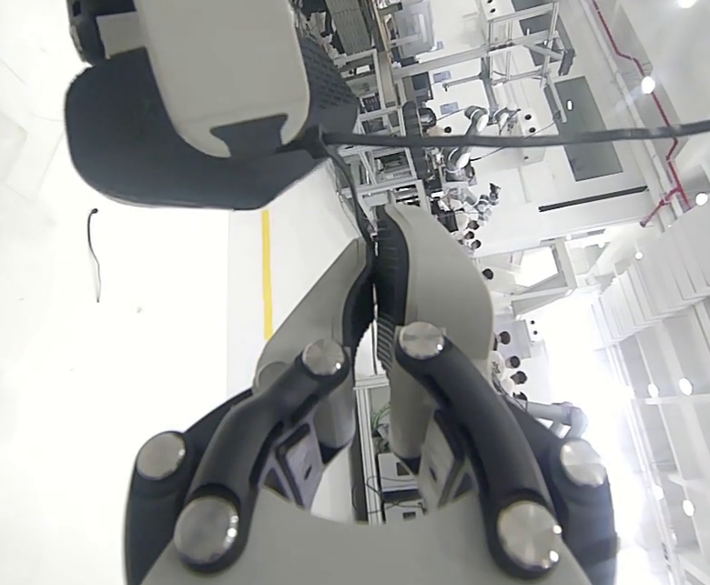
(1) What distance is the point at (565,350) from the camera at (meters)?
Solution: 6.81 meters
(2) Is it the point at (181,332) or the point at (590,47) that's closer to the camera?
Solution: the point at (181,332)
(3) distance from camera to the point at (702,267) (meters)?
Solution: 4.71 meters
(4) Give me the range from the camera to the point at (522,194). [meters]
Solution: 6.21 meters
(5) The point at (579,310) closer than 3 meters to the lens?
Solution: nope
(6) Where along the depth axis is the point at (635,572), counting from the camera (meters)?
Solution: 6.40 meters
